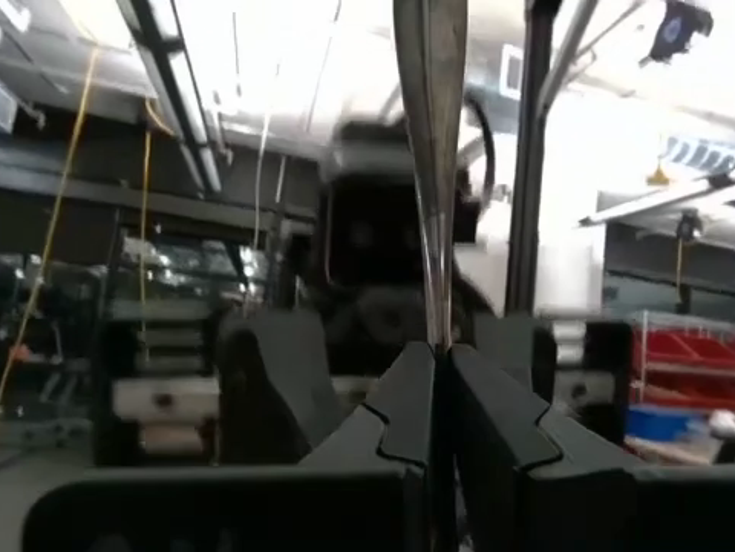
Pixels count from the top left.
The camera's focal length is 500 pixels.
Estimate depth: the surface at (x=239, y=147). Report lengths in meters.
around 4.92m
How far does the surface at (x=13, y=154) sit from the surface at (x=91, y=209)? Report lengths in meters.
around 0.74m
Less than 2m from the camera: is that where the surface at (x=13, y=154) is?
no
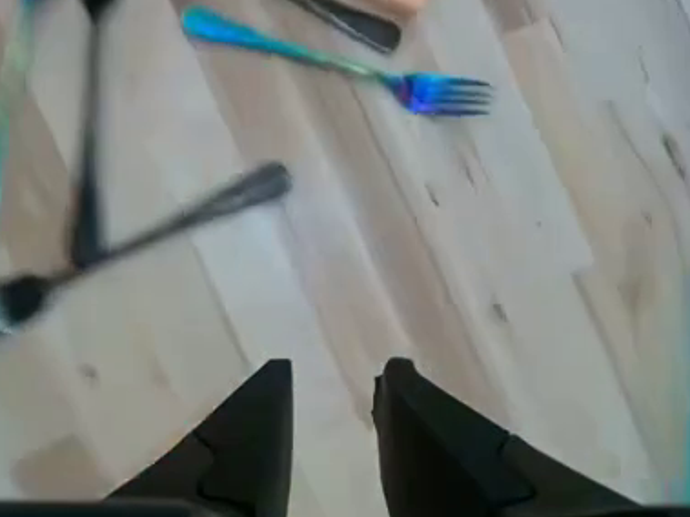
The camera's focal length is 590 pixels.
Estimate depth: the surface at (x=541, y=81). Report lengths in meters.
around 0.38m
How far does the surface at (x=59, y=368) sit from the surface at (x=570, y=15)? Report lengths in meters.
around 0.37m
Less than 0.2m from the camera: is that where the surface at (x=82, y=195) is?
no
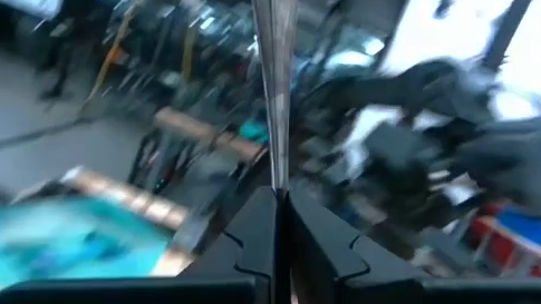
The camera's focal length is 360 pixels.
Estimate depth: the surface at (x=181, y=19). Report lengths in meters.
around 4.38m
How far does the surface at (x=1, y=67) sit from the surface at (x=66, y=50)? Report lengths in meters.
around 1.04m
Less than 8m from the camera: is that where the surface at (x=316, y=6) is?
yes
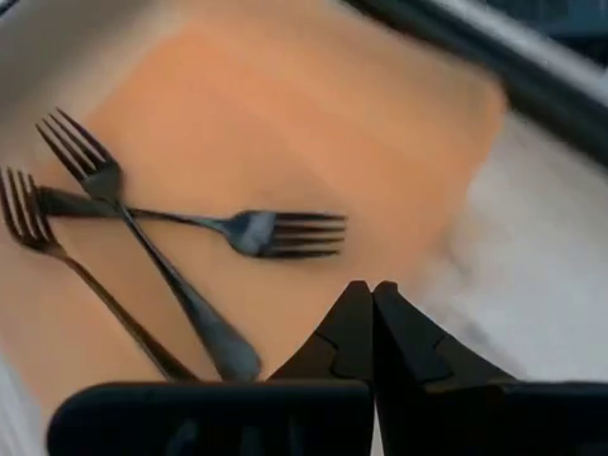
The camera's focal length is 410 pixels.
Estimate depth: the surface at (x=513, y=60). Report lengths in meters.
around 0.20m
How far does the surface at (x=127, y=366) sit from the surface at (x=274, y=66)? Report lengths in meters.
around 0.19m
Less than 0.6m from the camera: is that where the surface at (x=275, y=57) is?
yes
